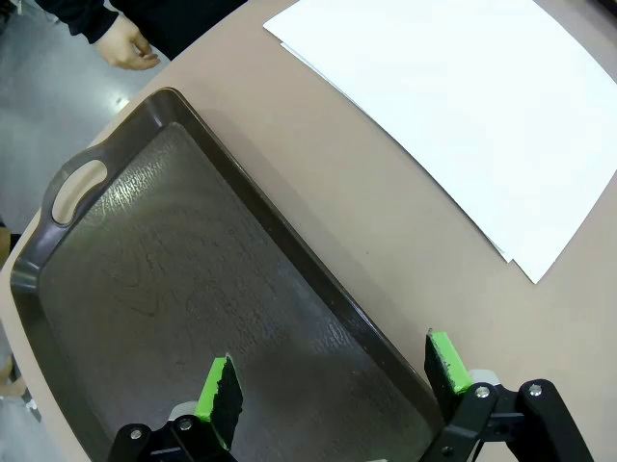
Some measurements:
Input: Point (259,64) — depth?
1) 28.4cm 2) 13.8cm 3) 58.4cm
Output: 1
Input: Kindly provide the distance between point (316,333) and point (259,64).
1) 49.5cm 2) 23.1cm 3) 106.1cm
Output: 2
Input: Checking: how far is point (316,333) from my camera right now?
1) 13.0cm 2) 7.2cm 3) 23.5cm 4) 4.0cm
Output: 3
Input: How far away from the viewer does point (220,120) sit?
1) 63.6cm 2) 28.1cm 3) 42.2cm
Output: 2
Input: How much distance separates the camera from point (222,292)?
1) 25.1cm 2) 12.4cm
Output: 1
